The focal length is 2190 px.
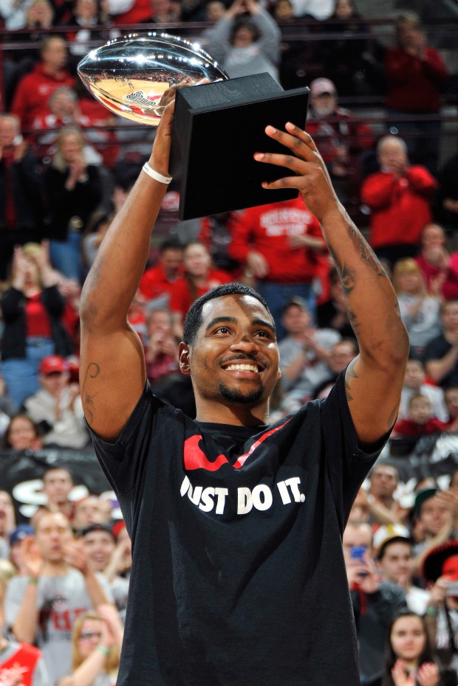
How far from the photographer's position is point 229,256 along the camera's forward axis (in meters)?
17.2

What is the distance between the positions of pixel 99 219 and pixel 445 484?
15.4ft

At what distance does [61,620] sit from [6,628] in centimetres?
29

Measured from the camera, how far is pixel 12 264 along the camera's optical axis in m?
16.8

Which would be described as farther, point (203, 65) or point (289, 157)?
point (203, 65)

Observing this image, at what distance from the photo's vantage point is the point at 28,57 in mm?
21219

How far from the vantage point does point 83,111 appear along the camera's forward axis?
2019 centimetres

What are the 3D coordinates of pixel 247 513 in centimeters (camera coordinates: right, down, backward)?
(4, 36, -464)

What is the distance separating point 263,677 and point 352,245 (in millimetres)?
1023

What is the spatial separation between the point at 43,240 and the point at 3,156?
0.85 metres

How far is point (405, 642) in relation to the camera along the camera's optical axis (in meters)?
10.6

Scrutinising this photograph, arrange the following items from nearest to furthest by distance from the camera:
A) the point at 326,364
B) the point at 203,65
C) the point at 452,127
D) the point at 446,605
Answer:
the point at 203,65
the point at 446,605
the point at 326,364
the point at 452,127

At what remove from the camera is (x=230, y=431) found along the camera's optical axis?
200 inches

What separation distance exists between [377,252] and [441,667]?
25.3 ft

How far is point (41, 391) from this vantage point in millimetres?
15016

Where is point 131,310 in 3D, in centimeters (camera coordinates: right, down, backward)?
(-70, -23, -1577)

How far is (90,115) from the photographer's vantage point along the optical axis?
20.2 m

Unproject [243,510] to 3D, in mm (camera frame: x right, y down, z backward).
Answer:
(31, 354, -4641)

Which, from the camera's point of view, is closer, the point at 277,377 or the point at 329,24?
the point at 277,377

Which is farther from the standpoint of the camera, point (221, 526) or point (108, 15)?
point (108, 15)

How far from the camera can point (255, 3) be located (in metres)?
20.9

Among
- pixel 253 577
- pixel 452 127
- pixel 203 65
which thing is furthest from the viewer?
pixel 452 127

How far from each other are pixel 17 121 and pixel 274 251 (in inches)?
110
